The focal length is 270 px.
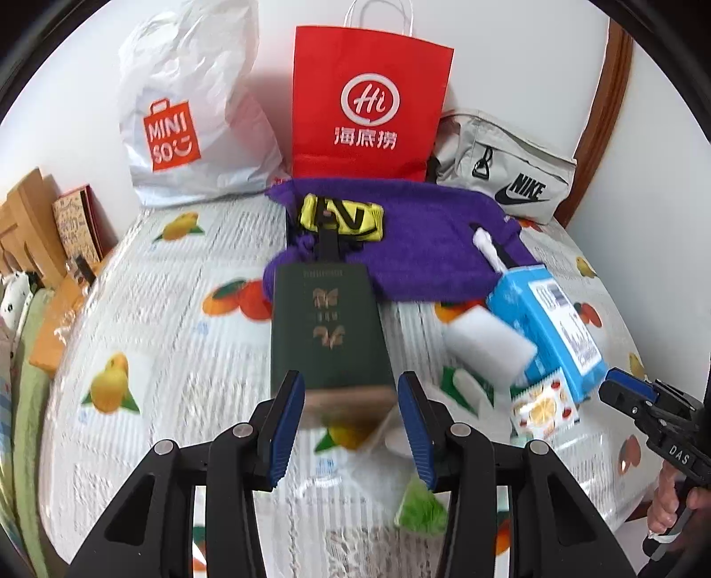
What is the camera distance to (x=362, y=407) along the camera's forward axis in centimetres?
16.3

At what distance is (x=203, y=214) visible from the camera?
34.2cm

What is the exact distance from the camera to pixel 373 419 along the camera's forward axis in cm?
19.1

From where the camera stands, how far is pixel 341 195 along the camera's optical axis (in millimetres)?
375

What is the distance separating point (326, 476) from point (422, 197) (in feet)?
1.332

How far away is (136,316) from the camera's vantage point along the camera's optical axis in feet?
0.755

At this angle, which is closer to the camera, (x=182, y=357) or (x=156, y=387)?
(x=156, y=387)

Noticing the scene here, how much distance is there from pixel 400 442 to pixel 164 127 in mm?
437

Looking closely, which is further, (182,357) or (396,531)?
(182,357)

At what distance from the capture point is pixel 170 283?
0.864 feet

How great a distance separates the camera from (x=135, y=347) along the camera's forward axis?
0.210m

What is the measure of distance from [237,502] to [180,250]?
0.335 metres

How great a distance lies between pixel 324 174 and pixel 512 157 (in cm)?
33.9

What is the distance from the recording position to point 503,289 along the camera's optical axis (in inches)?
10.29

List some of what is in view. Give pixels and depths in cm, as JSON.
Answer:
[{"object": "purple towel", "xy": [413, 249], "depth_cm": 33.7}, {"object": "green scrap", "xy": [420, 511], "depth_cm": 14.2}, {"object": "white Miniso bag", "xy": [187, 116], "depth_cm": 22.7}, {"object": "fruit-print packet", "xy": [542, 405], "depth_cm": 19.2}, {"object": "grey Nike pouch", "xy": [502, 178], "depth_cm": 39.5}, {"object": "red paper bag", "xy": [369, 102], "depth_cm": 31.4}]

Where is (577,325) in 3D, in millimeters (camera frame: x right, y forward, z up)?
(249, 224, -18)

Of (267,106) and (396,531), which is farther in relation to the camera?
(267,106)

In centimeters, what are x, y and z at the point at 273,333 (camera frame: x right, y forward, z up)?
(-5.3, 18.1, -1.7)
